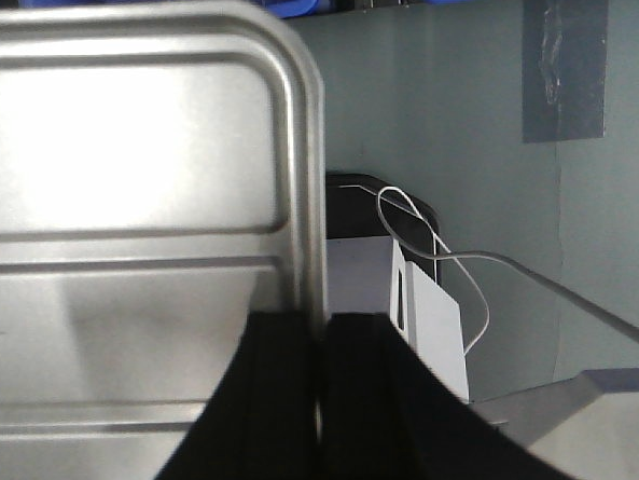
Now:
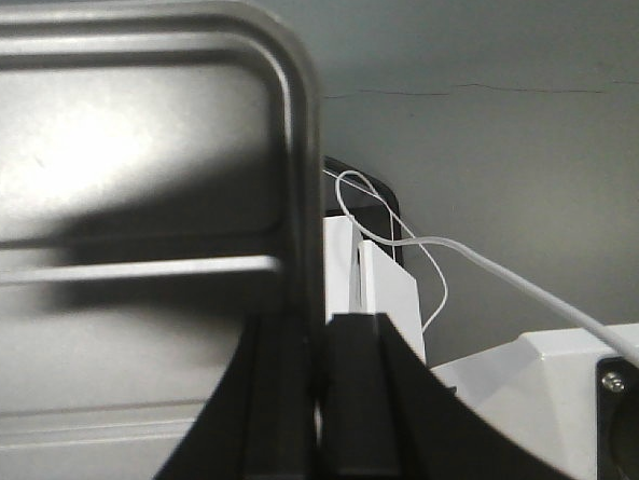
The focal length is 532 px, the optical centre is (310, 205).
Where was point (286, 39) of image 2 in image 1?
moved
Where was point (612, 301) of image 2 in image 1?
out of view
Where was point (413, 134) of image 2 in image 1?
[463, 154]
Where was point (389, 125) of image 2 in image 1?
[439, 145]
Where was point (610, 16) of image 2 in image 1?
out of view
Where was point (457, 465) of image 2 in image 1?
on the gripper
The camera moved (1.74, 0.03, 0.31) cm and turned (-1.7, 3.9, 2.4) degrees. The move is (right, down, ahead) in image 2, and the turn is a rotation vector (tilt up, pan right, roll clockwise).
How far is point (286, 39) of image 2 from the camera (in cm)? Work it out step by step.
In image 1: it moved, so can't triangulate
Estimated depth ≈ 11.7 cm
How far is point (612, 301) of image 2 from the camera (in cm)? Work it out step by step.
In image 1: out of view, so can't triangulate
Estimated depth ≈ 110.1 cm
